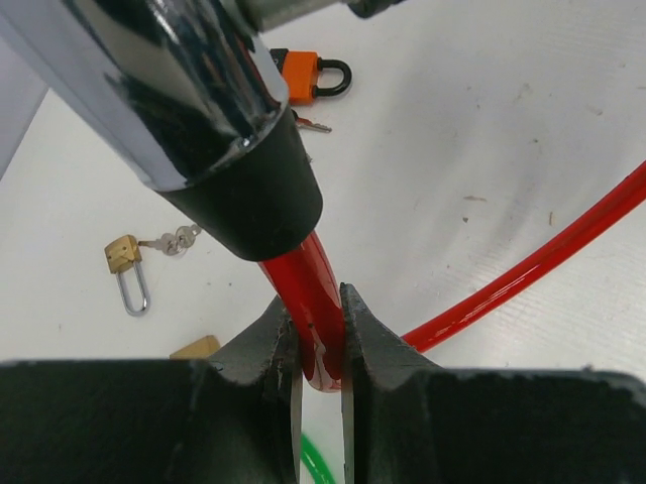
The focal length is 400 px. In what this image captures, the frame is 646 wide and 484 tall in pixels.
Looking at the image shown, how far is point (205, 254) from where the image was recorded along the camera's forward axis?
1.116ft

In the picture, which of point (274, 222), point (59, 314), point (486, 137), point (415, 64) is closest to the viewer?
point (274, 222)

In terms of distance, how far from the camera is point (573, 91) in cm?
27.2

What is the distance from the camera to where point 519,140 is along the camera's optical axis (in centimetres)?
27.8

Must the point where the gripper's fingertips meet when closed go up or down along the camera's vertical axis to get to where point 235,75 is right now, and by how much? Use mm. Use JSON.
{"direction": "up", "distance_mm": 44}

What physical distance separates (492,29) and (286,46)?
17.1 cm

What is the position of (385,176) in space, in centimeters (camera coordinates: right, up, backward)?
(4.7, 5.3, -30.3)

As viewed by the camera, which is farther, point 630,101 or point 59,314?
point 59,314

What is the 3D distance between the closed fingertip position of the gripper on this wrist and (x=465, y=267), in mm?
159

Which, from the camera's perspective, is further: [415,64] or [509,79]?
[415,64]

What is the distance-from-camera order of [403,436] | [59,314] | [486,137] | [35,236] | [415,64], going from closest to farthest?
[403,436]
[486,137]
[415,64]
[59,314]
[35,236]

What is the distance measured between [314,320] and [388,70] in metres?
0.28

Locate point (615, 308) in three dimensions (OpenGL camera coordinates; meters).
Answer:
(0.181, -0.039, -0.243)

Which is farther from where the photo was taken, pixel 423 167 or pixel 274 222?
pixel 423 167

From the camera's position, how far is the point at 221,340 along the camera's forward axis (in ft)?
1.05

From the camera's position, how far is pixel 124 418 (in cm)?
3.1

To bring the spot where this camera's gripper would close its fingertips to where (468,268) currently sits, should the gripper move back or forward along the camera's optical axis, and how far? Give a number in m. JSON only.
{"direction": "forward", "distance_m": 0.124}

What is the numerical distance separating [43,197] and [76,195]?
46 millimetres

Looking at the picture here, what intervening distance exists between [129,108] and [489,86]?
29.6cm

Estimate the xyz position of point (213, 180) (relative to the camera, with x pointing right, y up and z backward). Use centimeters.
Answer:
(-1.8, 1.0, -6.4)

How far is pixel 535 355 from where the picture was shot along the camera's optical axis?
0.826 feet

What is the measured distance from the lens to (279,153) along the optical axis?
69 millimetres

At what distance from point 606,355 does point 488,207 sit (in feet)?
0.38

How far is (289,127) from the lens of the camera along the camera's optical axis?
2.75 inches

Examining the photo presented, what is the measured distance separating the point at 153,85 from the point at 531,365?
271 millimetres

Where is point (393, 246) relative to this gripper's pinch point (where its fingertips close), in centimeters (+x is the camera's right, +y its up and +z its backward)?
(5.1, 1.8, -14.3)

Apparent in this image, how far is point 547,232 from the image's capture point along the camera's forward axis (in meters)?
0.26
